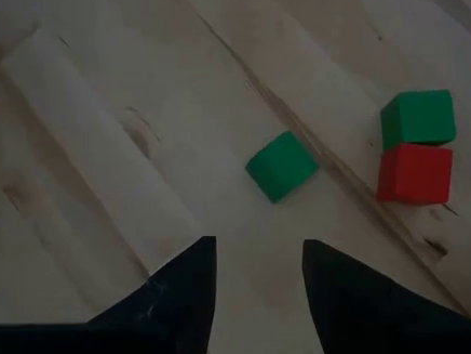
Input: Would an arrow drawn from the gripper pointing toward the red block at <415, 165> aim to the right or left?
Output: right
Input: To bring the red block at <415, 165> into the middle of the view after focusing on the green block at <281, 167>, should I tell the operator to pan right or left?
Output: right
